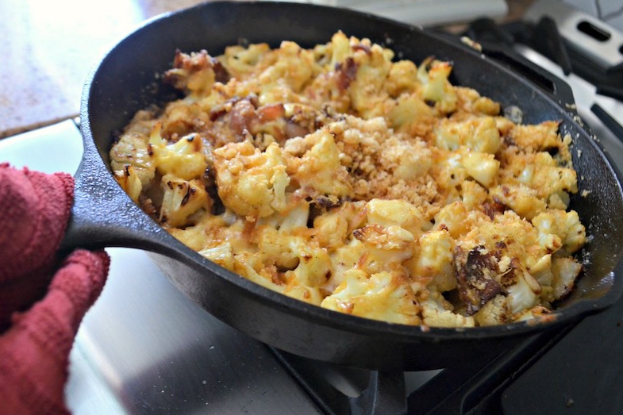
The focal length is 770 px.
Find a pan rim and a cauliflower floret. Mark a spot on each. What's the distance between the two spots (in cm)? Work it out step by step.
Pan rim: pixel (356, 320), depth ≈ 30.0 cm
Cauliflower floret: pixel (374, 297), depth ≈ 34.6 cm
Offset across the image ≈ 1.2 cm
Depth offset = 34.6 - 30.0 = 4.6 cm
Straight-line distance = √(offset across the image² + depth offset²) = √(1.2² + 4.6²) = 4.8 cm
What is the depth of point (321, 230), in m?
0.386
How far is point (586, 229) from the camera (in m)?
0.427
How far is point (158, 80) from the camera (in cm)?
46.1
